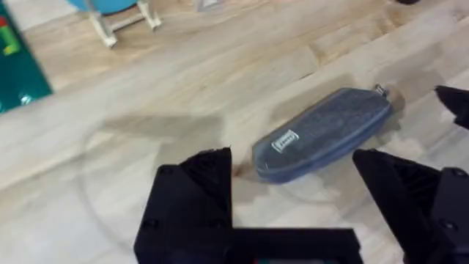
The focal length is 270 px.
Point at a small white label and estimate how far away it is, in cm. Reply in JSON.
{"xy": [290, 136], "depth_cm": 38.7}
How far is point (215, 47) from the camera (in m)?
0.417
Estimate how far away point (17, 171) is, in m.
0.347
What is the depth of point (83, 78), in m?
0.371
